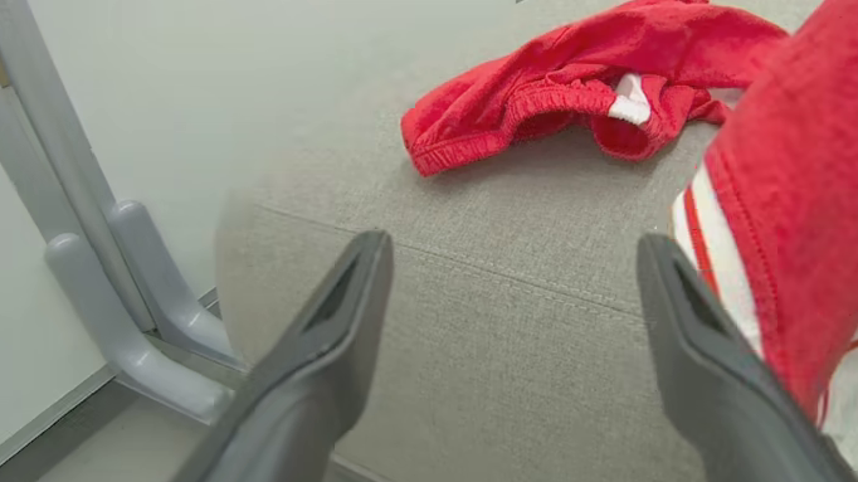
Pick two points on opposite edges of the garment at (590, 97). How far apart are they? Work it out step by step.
Physical span ≈ 25.3 cm
Edges: (418, 169), (769, 24)
Span in pixels = √((769 − 418)² + (169 − 24)²) = 380 px
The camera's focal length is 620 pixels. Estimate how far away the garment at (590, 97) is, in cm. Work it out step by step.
Depth = focal length × physical span ÷ span in pixels = 620 × 25.3 ÷ 380 = 41.3 cm
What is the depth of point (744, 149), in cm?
17.3
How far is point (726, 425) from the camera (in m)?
0.076
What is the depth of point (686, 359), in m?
0.085
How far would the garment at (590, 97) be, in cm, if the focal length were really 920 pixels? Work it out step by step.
Depth = focal length × physical span ÷ span in pixels = 920 × 25.3 ÷ 380 = 61.3 cm
